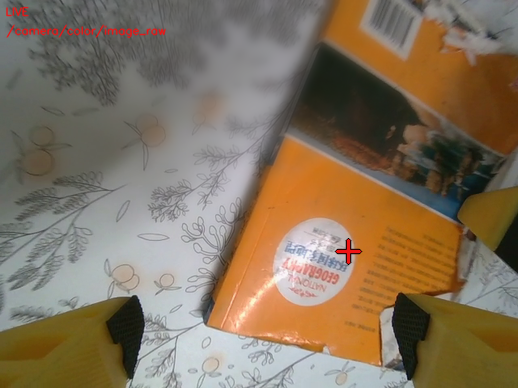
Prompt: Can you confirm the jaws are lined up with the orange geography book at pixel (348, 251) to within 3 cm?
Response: No

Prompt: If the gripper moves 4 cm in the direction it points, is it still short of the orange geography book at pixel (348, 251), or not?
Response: Yes

